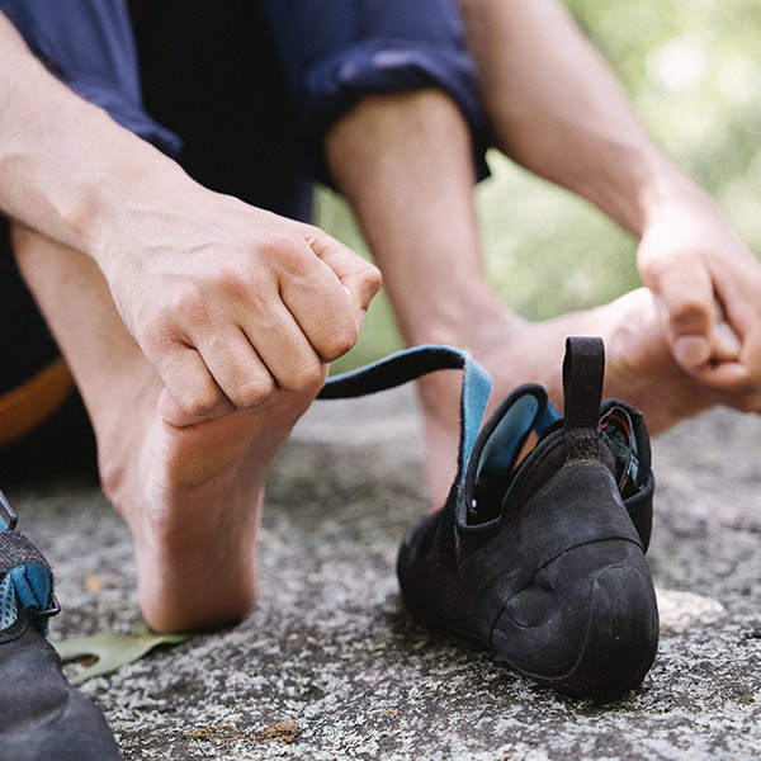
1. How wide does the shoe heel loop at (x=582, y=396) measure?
1.6 centimetres
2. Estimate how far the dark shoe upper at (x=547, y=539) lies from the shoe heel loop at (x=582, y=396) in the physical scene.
6.2 centimetres
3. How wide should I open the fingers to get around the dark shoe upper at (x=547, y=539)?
10.1 centimetres
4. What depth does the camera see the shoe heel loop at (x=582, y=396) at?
57.4 centimetres
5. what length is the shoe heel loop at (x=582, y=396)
5.2 centimetres
